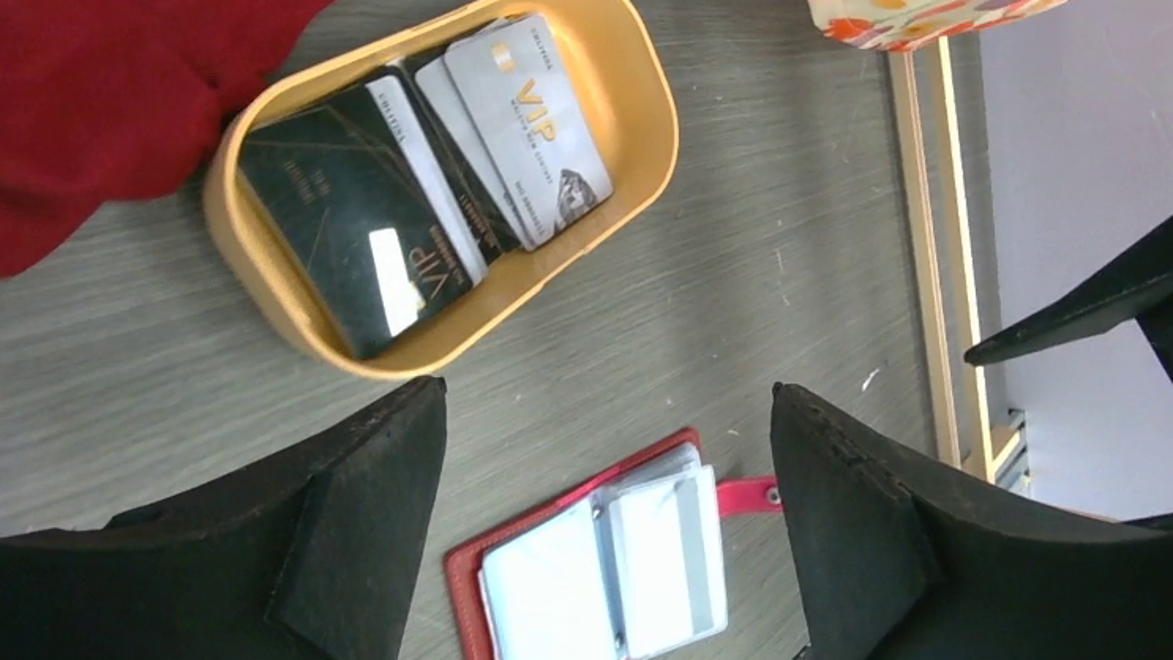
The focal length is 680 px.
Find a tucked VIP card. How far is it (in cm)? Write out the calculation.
Location: (507, 73)
Opposite edges: (490, 31), (574, 220)
Size in the image = sqrt((574 - 490)**2 + (220 - 31)**2) = 207 px
Actual size ~ 8.6 cm
Depth = focal length * actual size / size in the image = 680 * 8.6 / 207 = 28.3 cm
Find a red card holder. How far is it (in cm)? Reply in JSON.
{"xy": [466, 555], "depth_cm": 28.8}
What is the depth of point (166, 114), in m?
0.190
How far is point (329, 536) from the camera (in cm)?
8.8
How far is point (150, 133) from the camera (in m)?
0.187
